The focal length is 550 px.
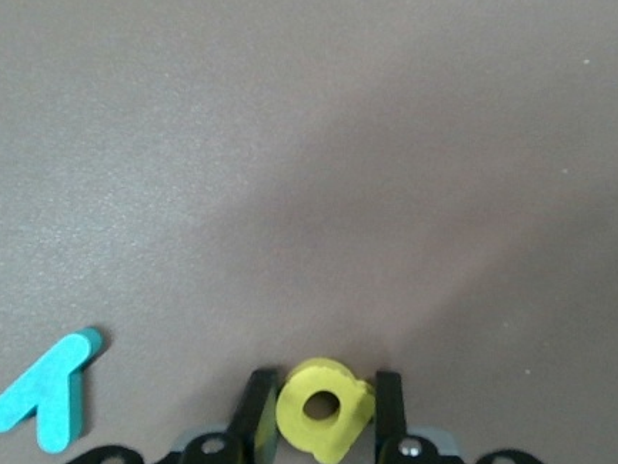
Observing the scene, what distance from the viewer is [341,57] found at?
15.9cm

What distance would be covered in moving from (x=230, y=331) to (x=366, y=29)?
0.097m

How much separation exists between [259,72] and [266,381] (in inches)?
3.45

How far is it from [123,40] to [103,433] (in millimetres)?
114

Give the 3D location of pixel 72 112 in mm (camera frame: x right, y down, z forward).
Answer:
(-68, -35, 164)

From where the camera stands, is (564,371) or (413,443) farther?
(564,371)

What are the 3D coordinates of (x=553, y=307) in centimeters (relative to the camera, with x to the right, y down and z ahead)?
(7.3, 2.3, 16.0)

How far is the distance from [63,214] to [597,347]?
0.162 meters

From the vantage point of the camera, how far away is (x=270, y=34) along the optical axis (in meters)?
0.160

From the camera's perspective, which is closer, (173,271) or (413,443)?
(413,443)

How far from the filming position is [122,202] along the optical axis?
16.5 cm

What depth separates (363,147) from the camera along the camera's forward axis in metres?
0.160

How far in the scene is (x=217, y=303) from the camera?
16.5cm

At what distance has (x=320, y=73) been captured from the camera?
16.0 cm

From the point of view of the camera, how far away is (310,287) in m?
0.164

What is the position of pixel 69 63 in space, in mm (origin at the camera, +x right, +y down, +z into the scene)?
(-69, -49, 163)

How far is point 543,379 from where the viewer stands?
0.162 meters

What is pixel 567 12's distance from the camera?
15.5cm

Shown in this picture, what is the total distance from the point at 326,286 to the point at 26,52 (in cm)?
10.9

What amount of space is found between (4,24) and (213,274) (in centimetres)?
9.3

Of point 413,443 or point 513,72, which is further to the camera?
point 513,72
